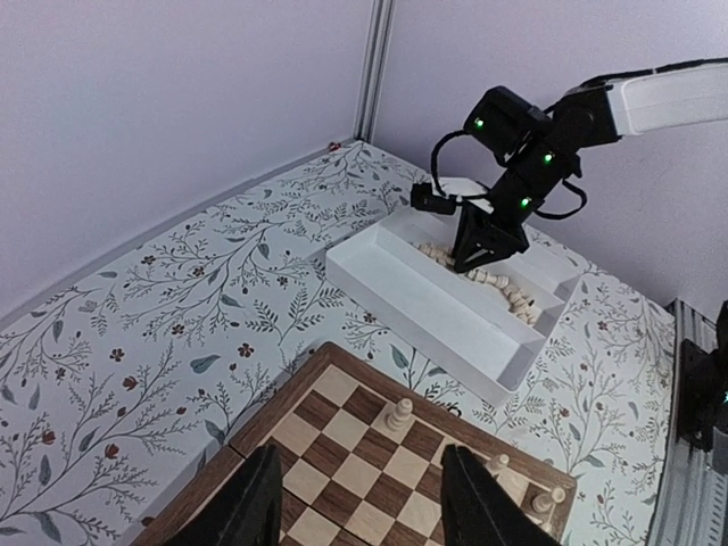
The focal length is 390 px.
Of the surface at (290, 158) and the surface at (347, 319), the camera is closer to the surface at (347, 319).
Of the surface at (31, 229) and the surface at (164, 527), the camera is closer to the surface at (164, 527).
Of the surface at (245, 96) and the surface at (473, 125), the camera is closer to the surface at (473, 125).
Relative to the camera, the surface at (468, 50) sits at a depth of 60 centimeters.
